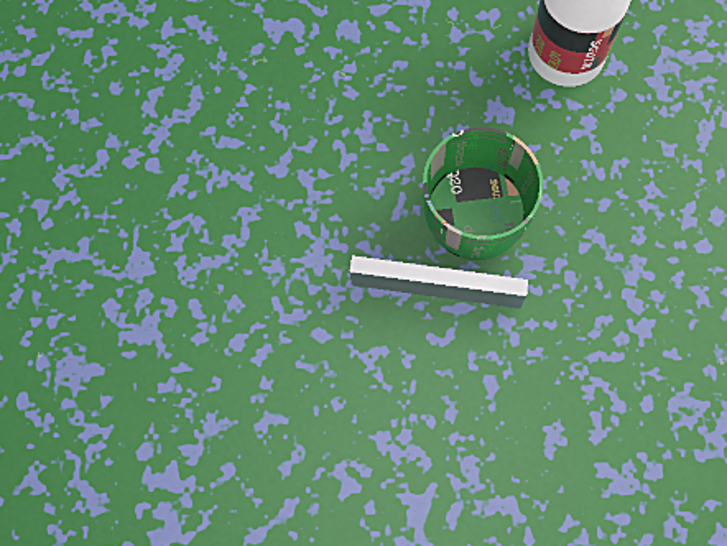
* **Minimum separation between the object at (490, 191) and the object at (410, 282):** 11 mm
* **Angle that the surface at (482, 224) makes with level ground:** 0°
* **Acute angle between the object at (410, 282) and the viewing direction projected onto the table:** 77°
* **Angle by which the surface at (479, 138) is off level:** 88°
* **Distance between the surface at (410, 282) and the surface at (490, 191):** 72 mm
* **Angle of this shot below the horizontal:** 74°
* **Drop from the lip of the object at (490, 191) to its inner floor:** 41 mm
